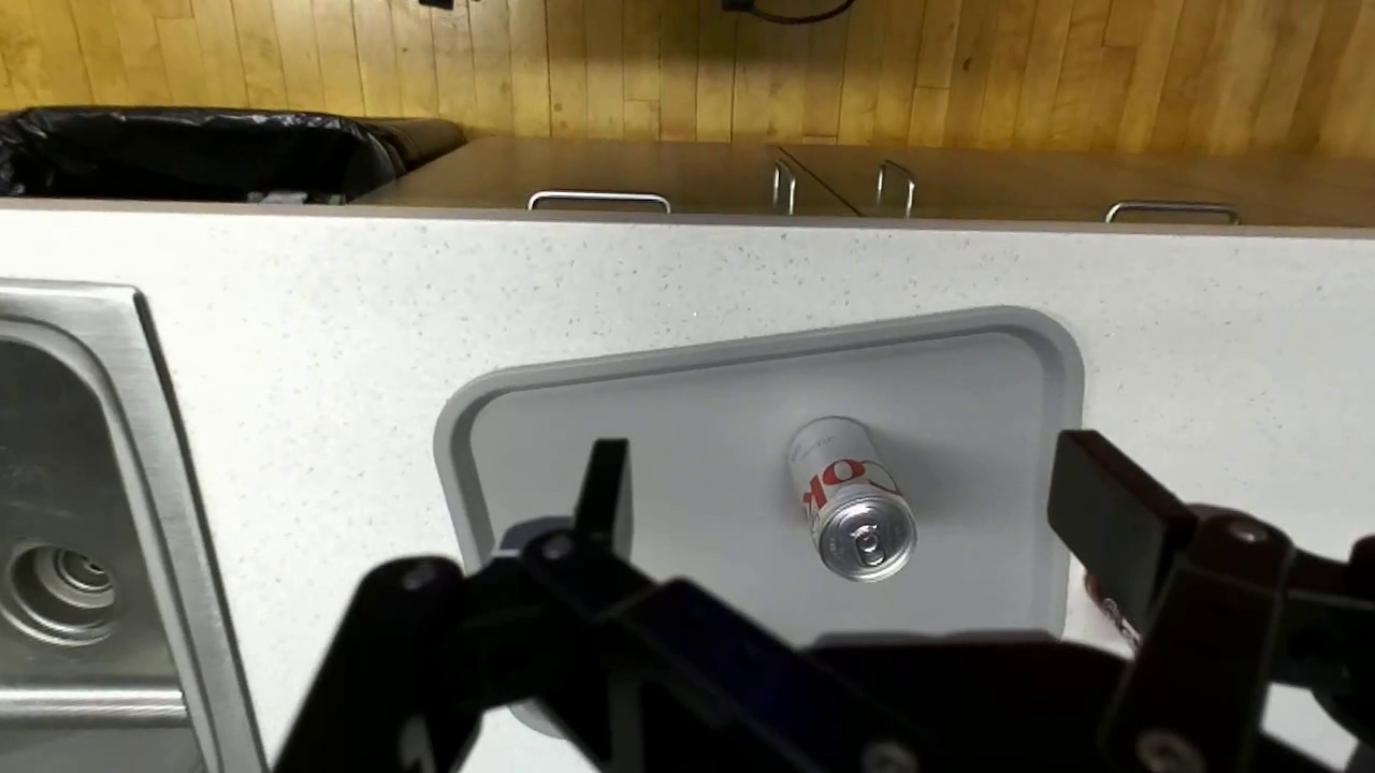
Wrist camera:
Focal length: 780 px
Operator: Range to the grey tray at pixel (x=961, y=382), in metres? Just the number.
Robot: 0.510
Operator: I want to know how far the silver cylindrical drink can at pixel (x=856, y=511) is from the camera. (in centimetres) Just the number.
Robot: 42.2
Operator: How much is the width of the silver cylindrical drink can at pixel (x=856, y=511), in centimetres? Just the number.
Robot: 5.3
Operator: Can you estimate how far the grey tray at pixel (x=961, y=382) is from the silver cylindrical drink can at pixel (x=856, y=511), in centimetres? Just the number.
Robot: 14.2
